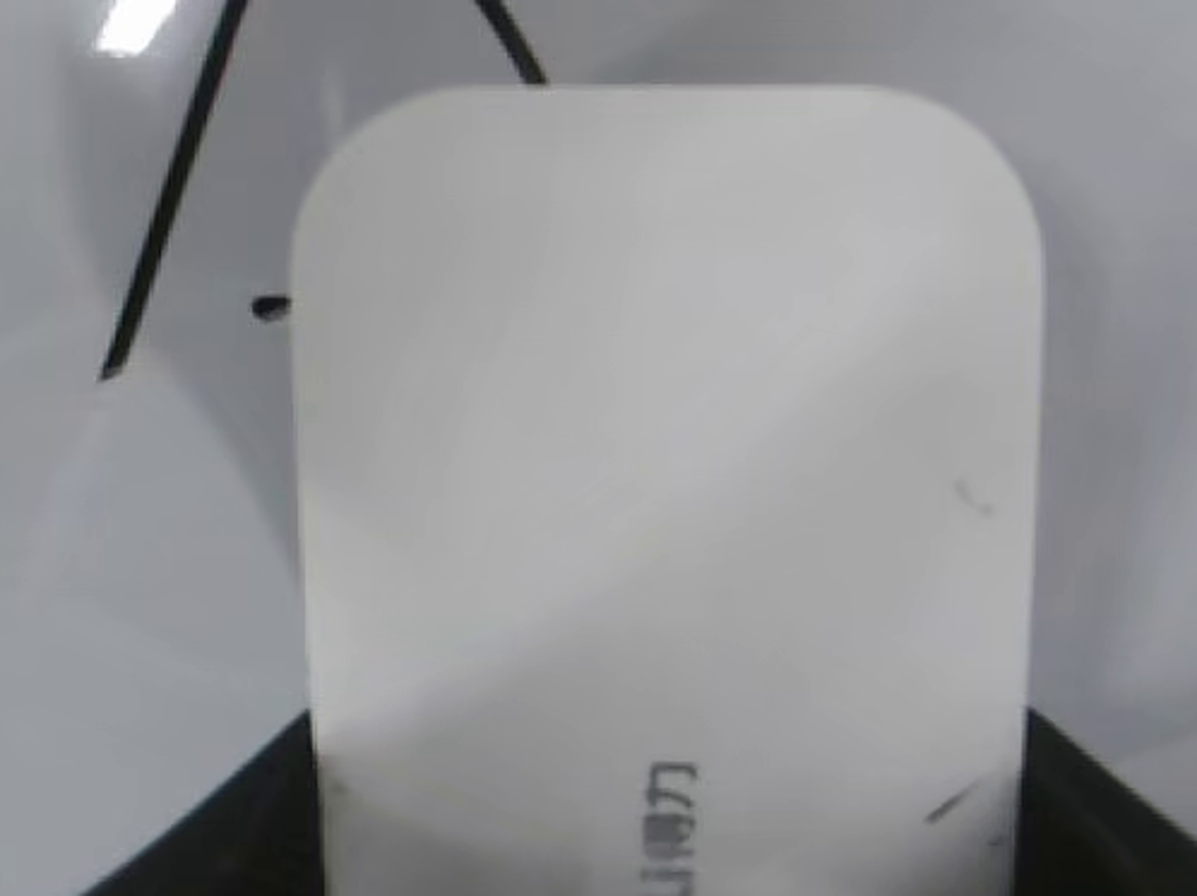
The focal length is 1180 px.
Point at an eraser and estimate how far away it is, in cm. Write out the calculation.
Location: (664, 479)
Endpoints: (306, 619), (1029, 619)
Size in the image = 1029 - 306 = 723 px
True size ≈ 6.0 cm
Distance from the camera = focal length × true size / size in the image = 1180 × 6.0 / 723 = 9.8 cm
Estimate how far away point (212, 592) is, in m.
0.151
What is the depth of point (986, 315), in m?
0.093
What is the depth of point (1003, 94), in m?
0.128
